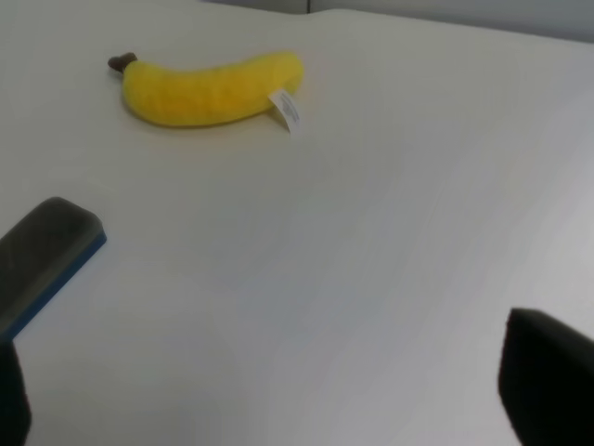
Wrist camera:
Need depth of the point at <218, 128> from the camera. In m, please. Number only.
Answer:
0.498
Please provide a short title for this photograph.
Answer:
Tabletop Viewed from a Gripper
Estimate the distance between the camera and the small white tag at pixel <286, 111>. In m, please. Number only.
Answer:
0.493
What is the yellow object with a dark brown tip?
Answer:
A plush toy banana
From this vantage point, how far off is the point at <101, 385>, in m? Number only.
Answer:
0.365
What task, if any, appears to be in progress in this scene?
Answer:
The gripper is positioned over a table holding a few objects, but the specific task is not evident.
